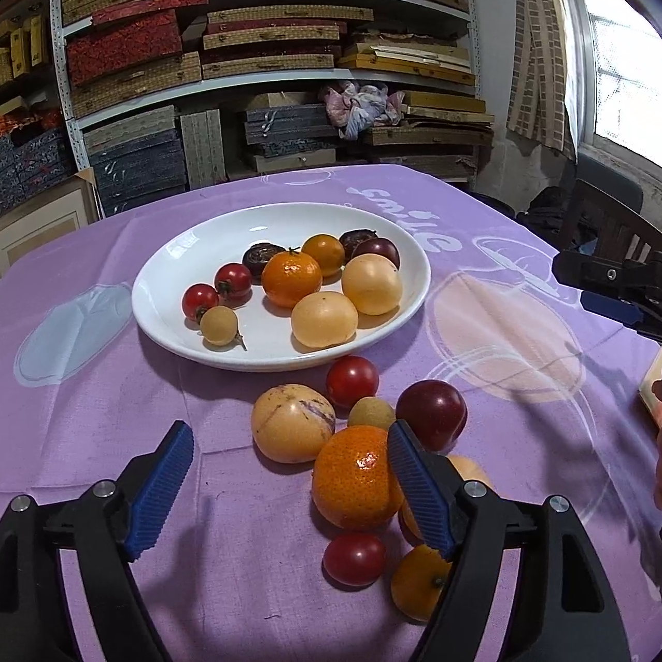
<question>distance from camera to the striped yellow fruit? (in meters)</question>
<answer>Approx. 0.151 m.</answer>
<question>What is the distance between the plum at pixel (433, 413) and the red tomato at pixel (352, 382), measured point to point? (in meters)</question>
<answer>Approx. 0.050 m.</answer>
<question>Please tell me the depth of the red tomato as seen from the camera. (in meters)</question>
<answer>Approx. 0.177 m.</answer>
<question>What's the actual width across the striped yellow fruit? (in meters)</question>
<answer>Approx. 0.044 m.</answer>
<question>Kindly provide the distance between the striped yellow fruit at pixel (293, 429) and the white plate at pixel (197, 248). (in meters)</question>
<answer>Approx. 0.245 m.</answer>
